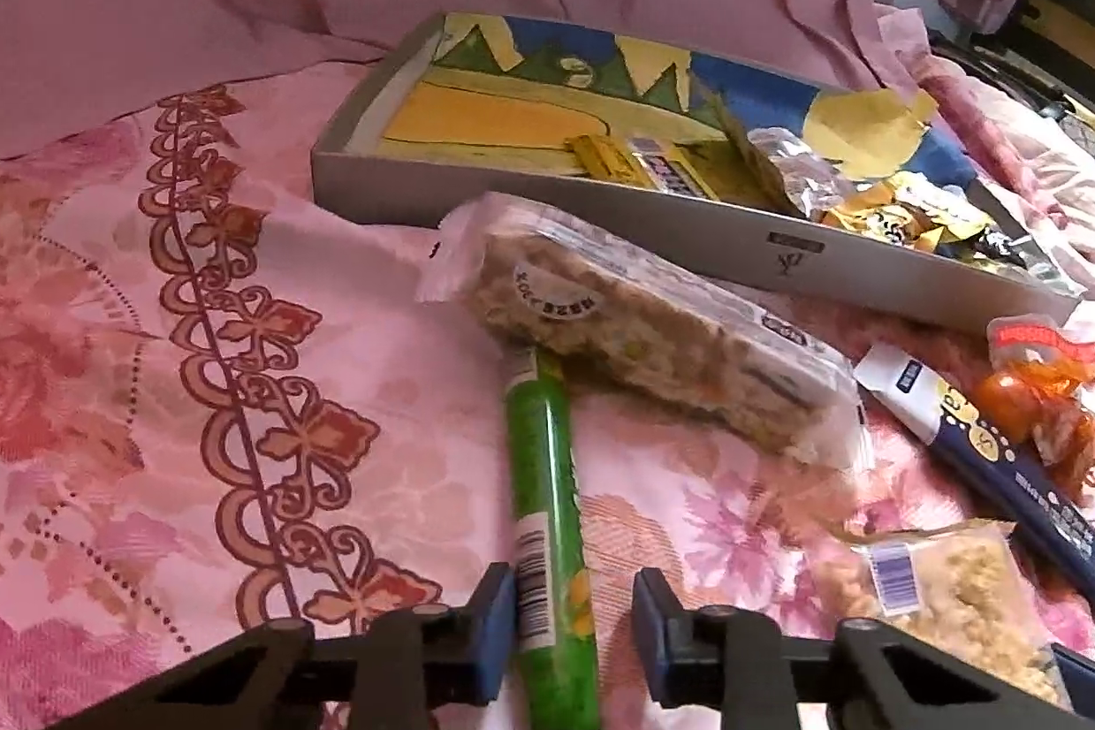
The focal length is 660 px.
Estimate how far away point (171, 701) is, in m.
0.066
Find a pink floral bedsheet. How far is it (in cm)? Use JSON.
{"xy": [164, 407], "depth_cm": 16.8}
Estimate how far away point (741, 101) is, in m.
0.412
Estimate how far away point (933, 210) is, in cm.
29.5
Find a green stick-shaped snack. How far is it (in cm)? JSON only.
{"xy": [558, 655], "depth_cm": 14.2}
